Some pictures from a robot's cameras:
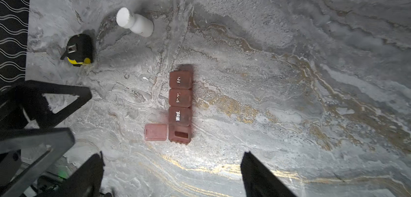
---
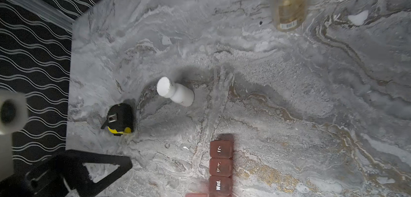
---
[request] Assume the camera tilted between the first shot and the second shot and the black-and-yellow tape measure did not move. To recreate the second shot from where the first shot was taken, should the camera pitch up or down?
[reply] up
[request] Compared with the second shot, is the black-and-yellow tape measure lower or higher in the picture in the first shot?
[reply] higher
